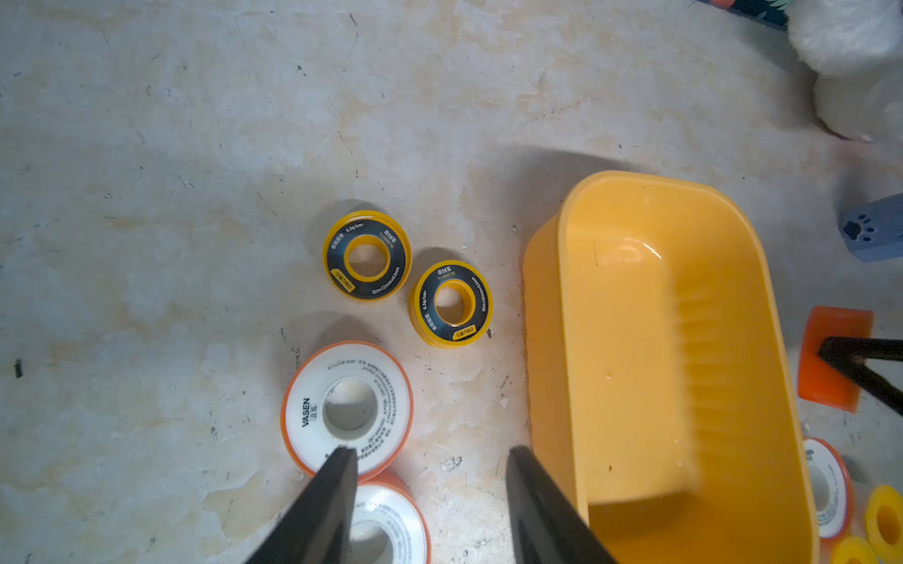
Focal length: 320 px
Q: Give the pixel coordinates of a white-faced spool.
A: 349,411
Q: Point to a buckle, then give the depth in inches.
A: I can't see the buckle here.
